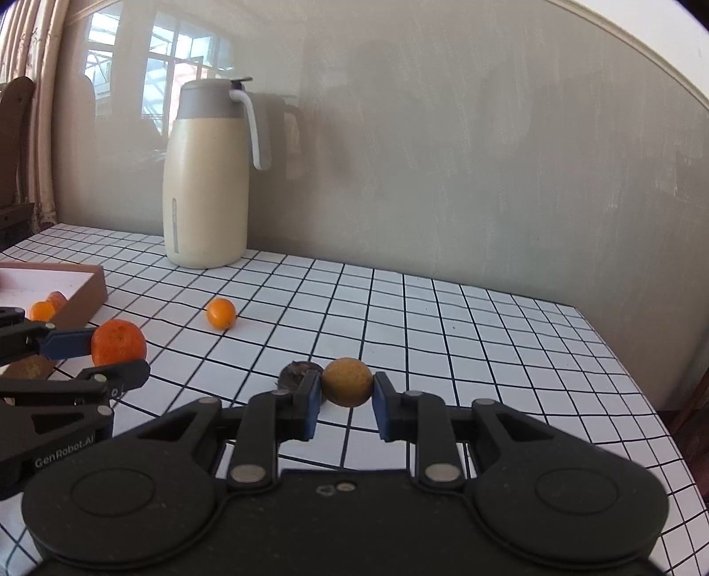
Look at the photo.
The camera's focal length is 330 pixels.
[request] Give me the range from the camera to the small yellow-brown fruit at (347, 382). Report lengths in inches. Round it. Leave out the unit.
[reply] 5
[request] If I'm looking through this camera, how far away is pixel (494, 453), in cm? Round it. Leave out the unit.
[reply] 6
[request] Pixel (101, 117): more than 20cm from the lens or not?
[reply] Yes
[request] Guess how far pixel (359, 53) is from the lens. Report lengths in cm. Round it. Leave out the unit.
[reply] 41
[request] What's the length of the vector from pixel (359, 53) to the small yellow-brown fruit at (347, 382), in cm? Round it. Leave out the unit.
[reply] 50
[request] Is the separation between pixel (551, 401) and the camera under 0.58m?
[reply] Yes
